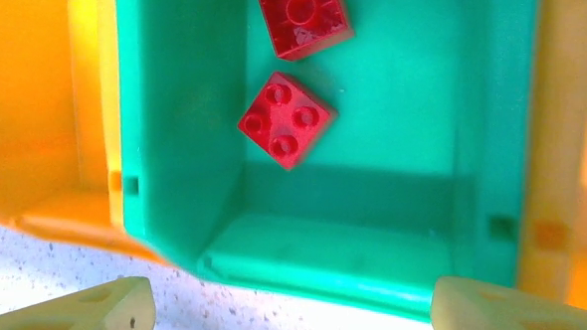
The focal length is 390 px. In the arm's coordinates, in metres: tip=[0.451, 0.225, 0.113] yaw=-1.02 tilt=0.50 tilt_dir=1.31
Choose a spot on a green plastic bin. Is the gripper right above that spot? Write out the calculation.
Green plastic bin: pixel (405, 199)
Spot straight below the gripper: (363, 205)
Error right in the picture: about 0.018 m
Error up in the picture: about 0.004 m
Picture right, in the arm's axes = (cos(yaw), sin(yaw)) = (cos(-1.02), sin(-1.02)) = (0.523, -0.852)
Picture up, in the arm's axes = (-sin(yaw), cos(yaw)) = (0.852, 0.523)
Move = error right * picture right + error up * picture up = 0.018 * (0.523, -0.852) + 0.004 * (0.852, 0.523) = (0.013, -0.013) m
New position = tip + move = (0.451, 0.225) + (0.013, -0.013) = (0.464, 0.212) m
Length of the move = sqrt(0.013^2 + (-0.013)^2) = 0.018 m
Lined up (within 0.02 m)? 0.018 < 0.02, so yes
